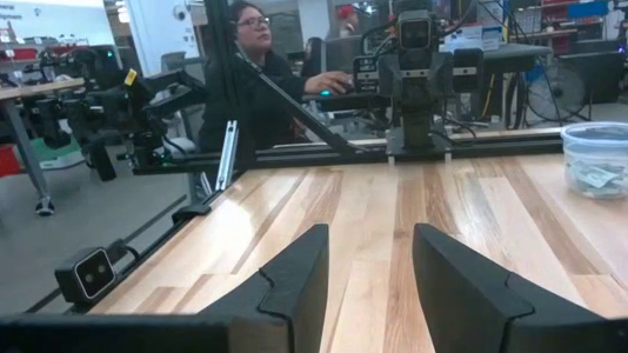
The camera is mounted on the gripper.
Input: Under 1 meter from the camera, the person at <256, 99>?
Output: Yes.
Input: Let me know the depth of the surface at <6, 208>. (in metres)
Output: 3.403 meters.
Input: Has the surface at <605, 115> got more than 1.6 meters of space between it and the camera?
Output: Yes.
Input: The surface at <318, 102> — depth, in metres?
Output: 1.327 meters.
